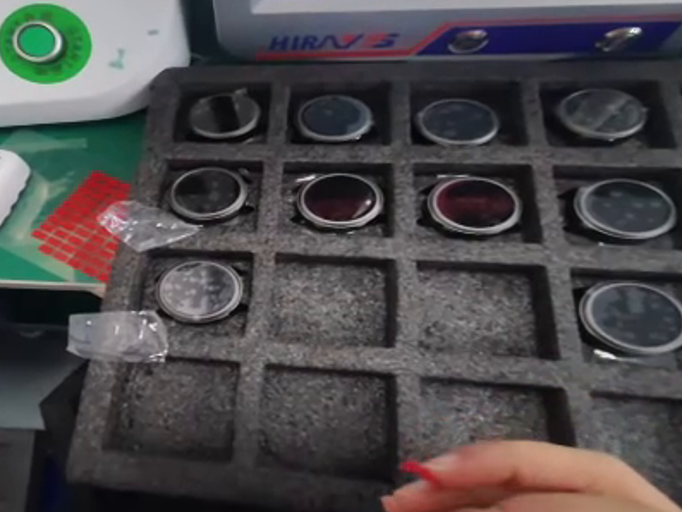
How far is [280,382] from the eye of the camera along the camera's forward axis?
10.58 inches

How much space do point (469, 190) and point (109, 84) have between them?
0.225 metres

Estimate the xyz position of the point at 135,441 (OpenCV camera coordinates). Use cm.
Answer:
(-9.7, 11.9, 24.9)

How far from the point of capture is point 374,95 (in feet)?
1.118

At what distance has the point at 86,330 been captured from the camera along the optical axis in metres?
0.251

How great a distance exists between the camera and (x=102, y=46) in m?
0.304

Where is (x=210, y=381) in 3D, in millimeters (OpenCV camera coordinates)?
(-63, 82, 265)

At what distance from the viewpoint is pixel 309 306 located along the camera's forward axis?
0.947 feet

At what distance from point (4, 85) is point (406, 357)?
313mm

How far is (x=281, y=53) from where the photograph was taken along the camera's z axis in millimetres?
354

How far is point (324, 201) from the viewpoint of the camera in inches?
11.90

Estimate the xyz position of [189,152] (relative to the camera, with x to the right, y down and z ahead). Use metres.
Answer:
(-0.085, -0.079, 0.302)

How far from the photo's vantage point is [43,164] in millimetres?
327

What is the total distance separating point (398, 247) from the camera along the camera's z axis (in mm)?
290
